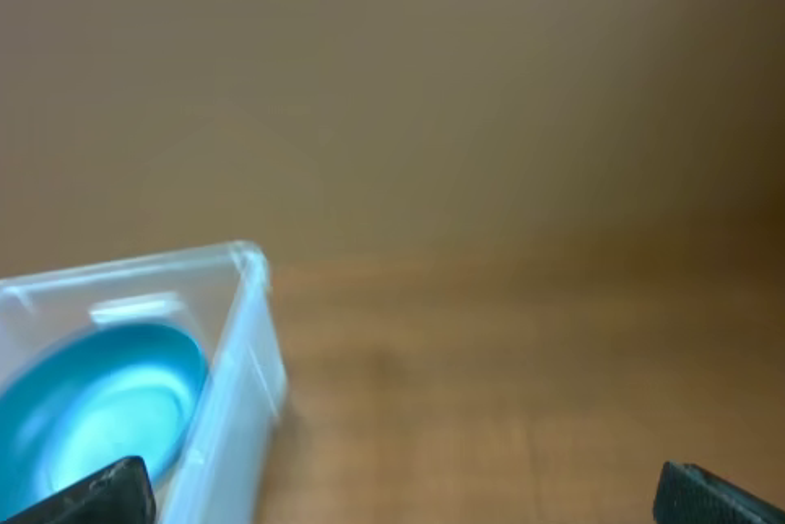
Question: how far left or right do the fingers have to go to be in line with the container at [192, 290]
Answer: 20.6 centimetres to the left

Question: If the hand keeps moving straight where it points, how far until the fingertips are level with the container at [192, 290]?
Answer: 35.8 centimetres

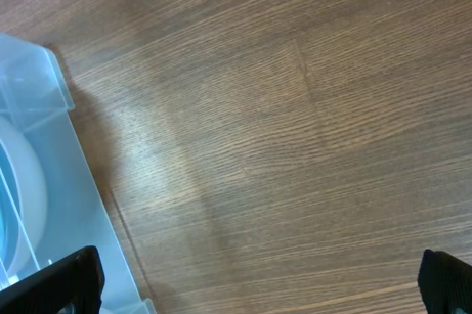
Question: how far left or right do the fingers have to go to be in line with the container at [25, 213]
Answer: 17.7 centimetres to the left

Question: If the hand keeps moving straight where it points, how far until the fingertips are level with the container at [25, 213]?
Answer: 12.2 centimetres

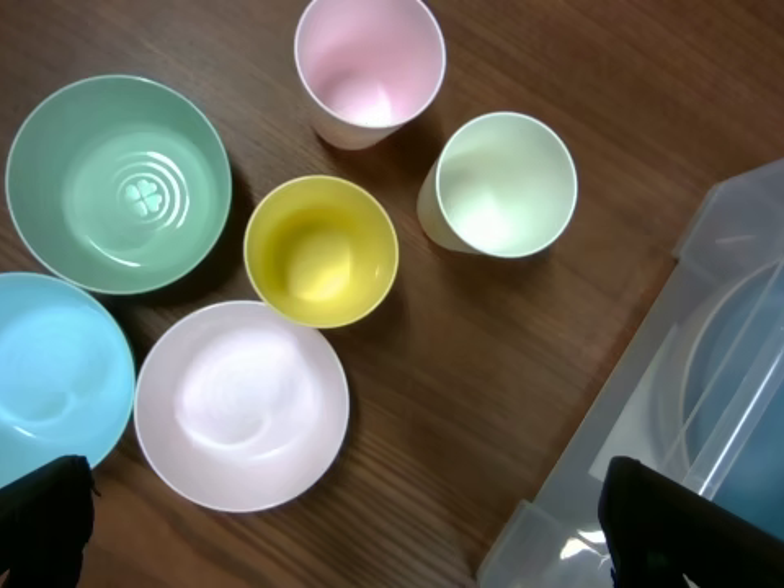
Question: how far left or right do the fingers have to go to be in line with the pink cup at [369, 41]
Answer: 1.2 centimetres to the right

Question: If the hand keeps moving straight where it points, how far until the fingertips are level with the blue bowl at [17, 361]?
Answer: 20.3 centimetres

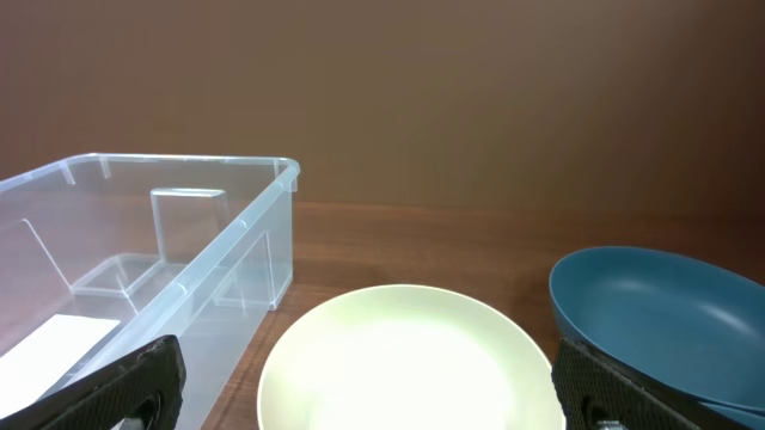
Question: how far left or right do the fingers have to go to be in line with the blue bowl at [667, 311]
Answer: 28.6 centimetres to the right

Question: If the hand keeps moving straight where it points, how far until the fingertips are level with the blue bowl at [667, 311]?
Answer: 23.9 centimetres

